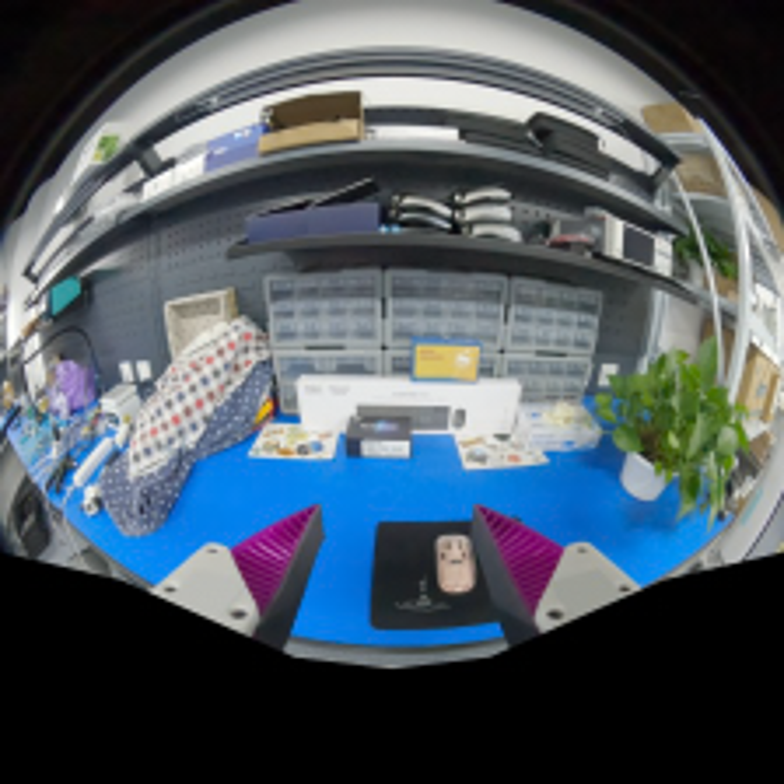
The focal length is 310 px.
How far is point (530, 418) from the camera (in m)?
0.69
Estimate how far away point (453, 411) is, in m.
0.73
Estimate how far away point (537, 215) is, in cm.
70.5
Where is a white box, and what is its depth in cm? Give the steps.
Location: (323, 400)
Endpoints: (298, 402), (515, 407)
Apparent span = sqrt((515 - 298)^2 + (407 - 402)^2) = 217 px
True span: about 53.7 cm
Distance from the camera = focal length * true span / apparent span = 310 * 53.7 / 217 = 76.7 cm
